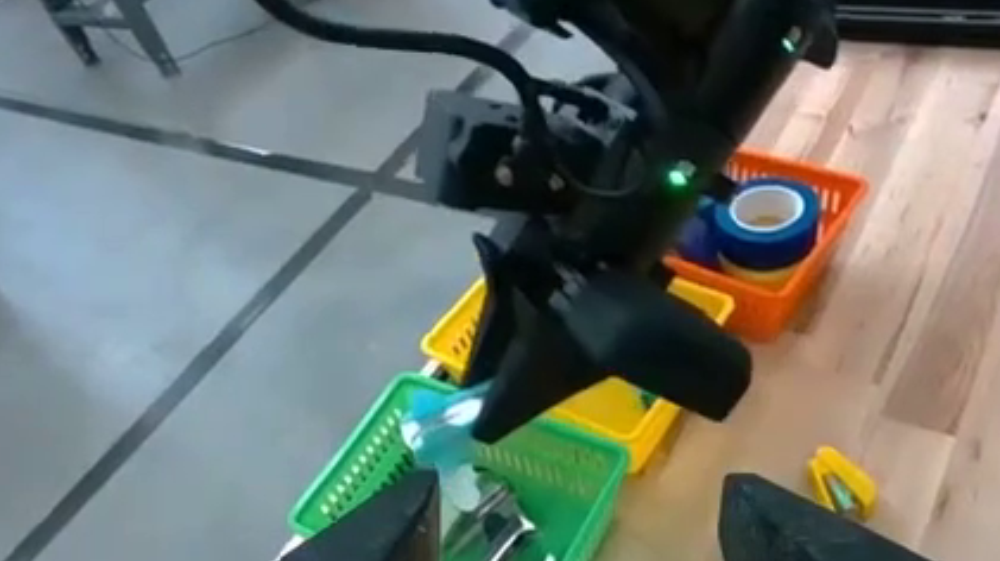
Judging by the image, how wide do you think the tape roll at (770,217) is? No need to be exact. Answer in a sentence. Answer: The tape roll at (770,217) is approximately 6 centimeters in width.
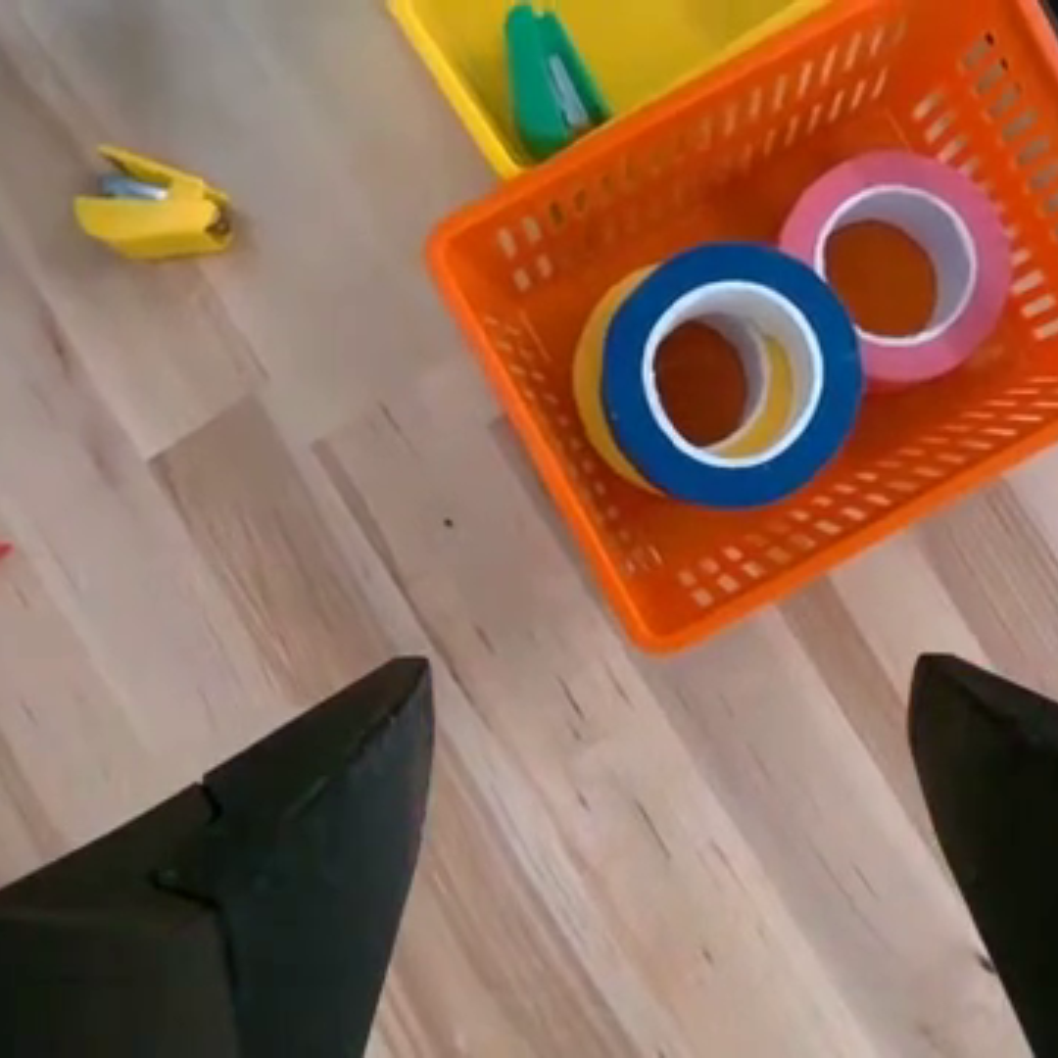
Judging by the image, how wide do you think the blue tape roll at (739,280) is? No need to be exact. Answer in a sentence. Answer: The blue tape roll at (739,280) is approximately 6 centimeters in width.
